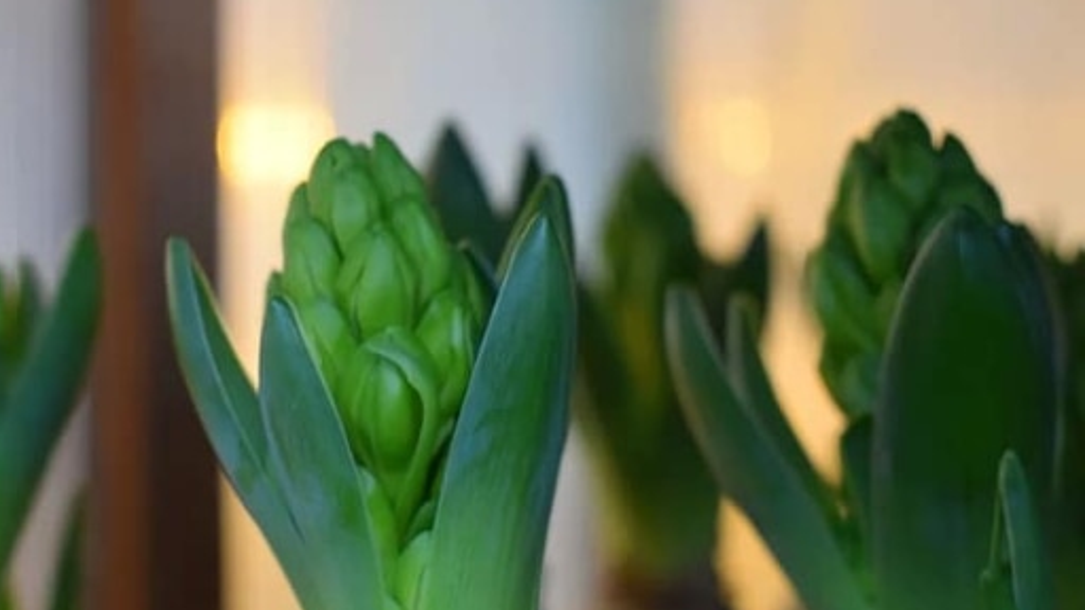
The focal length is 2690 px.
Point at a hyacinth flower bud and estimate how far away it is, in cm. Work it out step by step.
Position in the image: (884, 242)
Opposite edges: (831, 395), (927, 128)
Apparent size = sqrt((927 - 831)^2 + (395 - 128)^2) = 284 px
Actual size: about 3.8 cm
Depth = focal length * actual size / apparent size = 2690 * 3.8 / 284 = 36.0 cm
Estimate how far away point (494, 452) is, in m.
0.31
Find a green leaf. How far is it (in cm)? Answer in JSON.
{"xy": [499, 492], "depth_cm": 31.5}
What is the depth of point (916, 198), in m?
0.35
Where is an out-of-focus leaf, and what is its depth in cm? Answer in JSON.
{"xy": [954, 443], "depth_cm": 34.0}
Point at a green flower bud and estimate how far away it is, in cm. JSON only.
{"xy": [382, 323], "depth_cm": 32.2}
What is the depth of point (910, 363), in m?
0.34
